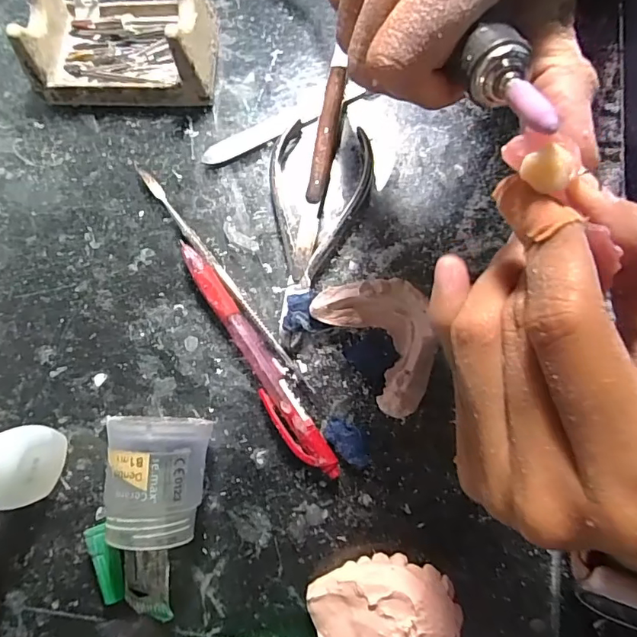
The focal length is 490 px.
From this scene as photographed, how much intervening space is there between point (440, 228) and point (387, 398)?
0.324 feet

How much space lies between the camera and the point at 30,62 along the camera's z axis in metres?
0.261

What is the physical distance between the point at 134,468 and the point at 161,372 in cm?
6.2

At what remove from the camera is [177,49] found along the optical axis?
0.823ft

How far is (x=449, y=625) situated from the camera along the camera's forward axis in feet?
0.642

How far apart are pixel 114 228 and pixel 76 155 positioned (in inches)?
2.05

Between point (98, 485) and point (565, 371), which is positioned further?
point (98, 485)

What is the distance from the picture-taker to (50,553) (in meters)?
0.231

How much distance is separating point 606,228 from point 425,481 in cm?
15.3

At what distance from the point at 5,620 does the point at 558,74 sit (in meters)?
0.305

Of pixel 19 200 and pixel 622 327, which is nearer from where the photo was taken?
pixel 622 327

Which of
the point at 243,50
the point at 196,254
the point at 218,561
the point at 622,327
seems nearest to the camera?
the point at 622,327

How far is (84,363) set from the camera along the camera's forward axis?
0.251 m

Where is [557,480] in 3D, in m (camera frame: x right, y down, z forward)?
(0.052, 0.035, 0.107)

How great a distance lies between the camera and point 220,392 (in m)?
0.246

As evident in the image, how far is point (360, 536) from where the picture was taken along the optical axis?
0.750ft

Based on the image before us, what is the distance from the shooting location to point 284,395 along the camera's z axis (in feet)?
0.768

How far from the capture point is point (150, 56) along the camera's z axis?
28.1cm

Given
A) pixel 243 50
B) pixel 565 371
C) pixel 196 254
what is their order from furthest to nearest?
1. pixel 243 50
2. pixel 196 254
3. pixel 565 371

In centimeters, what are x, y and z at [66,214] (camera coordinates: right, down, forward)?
(-13.9, -5.7, 27.1)

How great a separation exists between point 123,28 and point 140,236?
127mm

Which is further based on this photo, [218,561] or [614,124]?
[614,124]

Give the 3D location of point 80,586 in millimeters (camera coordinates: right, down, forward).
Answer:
(-110, 124, 227)
